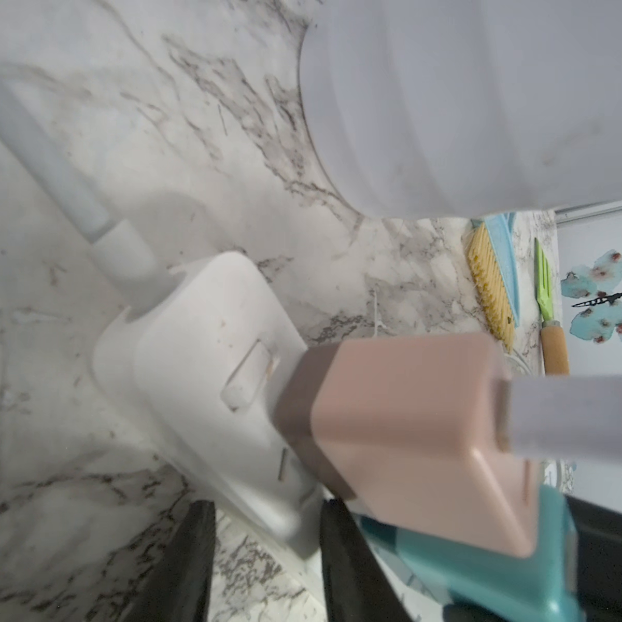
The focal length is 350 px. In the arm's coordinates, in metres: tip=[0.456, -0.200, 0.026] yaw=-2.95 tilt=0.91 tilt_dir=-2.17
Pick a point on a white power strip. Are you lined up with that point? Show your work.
White power strip: at (222, 350)
Where the gripper would land if it went straight down: (261, 514)
Error right in the image ≈ -0.024 m
Error up in the image ≈ 0.040 m
Image right, in the arm's axes = (cos(yaw), sin(yaw)) = (cos(-2.95), sin(-2.95)) = (-0.982, -0.190)
Image up, in the arm's axes = (-sin(yaw), cos(yaw)) = (0.190, -0.982)
Move = error right × image right + error up × image up = -0.024 × (-0.982, -0.190) + 0.040 × (0.190, -0.982) = (0.031, -0.035) m
Goal = tip + move = (0.456, -0.200) + (0.031, -0.035) = (0.487, -0.235) m
Length of the move = √(0.031² + (-0.035)²) = 0.047 m
Lined up (within 0.02 m)? 0.047 ≥ 0.02, so no
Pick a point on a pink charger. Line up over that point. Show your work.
Pink charger: at (405, 435)
Where the gripper would land if it went straight down: (261, 514)
Error right in the image ≈ -0.006 m (measured parallel to the ground, though from here the point appears right of the landing spot)
Error up in the image ≈ 0.026 m
Image right, in the arm's axes = (cos(yaw), sin(yaw)) = (cos(-2.95), sin(-2.95)) = (-0.982, -0.190)
Image up, in the arm's axes = (-sin(yaw), cos(yaw)) = (0.190, -0.982)
Move = error right × image right + error up × image up = -0.006 × (-0.982, -0.190) + 0.026 × (0.190, -0.982) = (0.011, -0.024) m
Goal = tip + move = (0.456, -0.200) + (0.011, -0.024) = (0.467, -0.224) m
Length of the move = √(0.011² + (-0.024)²) = 0.026 m
Lined up already (within 0.02 m)? 0.026 ≥ 0.02, so no
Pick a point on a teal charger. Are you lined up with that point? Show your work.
Teal charger: at (484, 571)
Where the gripper would land if it went straight down: (261, 514)
Error right in the image ≈ 0.026 m
Error up in the image ≈ -0.006 m
Image right, in the arm's axes = (cos(yaw), sin(yaw)) = (cos(-2.95), sin(-2.95)) = (-0.982, -0.190)
Image up, in the arm's axes = (-sin(yaw), cos(yaw)) = (0.190, -0.982)
Move = error right × image right + error up × image up = 0.026 × (-0.982, -0.190) + (-0.006) × (0.190, -0.982) = (-0.027, 0.001) m
Goal = tip + move = (0.456, -0.200) + (-0.027, 0.001) = (0.429, -0.199) m
Length of the move = √((-0.027)² + 0.001²) = 0.027 m
Lined up (within 0.02 m)? 0.027 ≥ 0.02, so no
